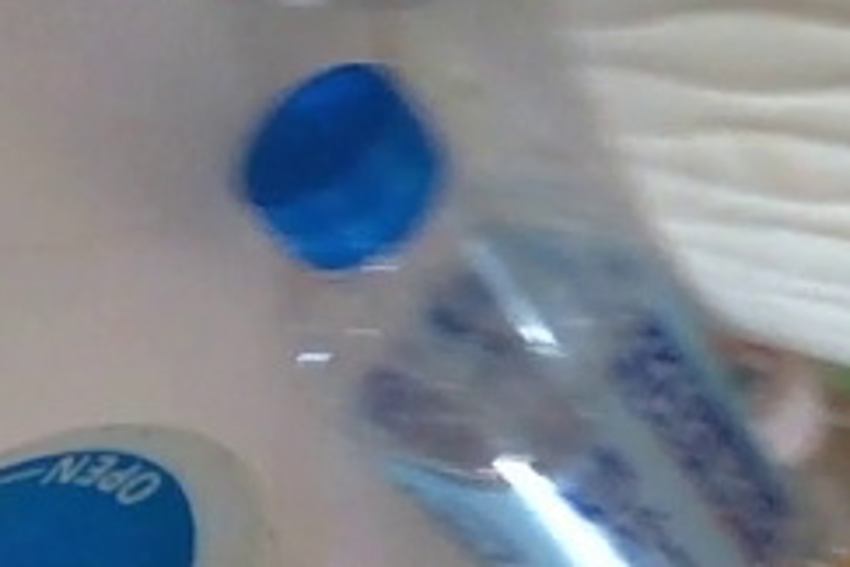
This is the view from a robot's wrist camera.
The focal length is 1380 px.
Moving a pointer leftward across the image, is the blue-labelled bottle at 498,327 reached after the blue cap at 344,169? no
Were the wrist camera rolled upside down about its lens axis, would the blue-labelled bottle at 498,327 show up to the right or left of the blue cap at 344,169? left
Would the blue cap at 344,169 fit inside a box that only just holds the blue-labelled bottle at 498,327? yes
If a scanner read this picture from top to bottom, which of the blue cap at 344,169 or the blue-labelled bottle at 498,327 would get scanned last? the blue-labelled bottle
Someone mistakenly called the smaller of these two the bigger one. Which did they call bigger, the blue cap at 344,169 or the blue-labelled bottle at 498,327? the blue cap
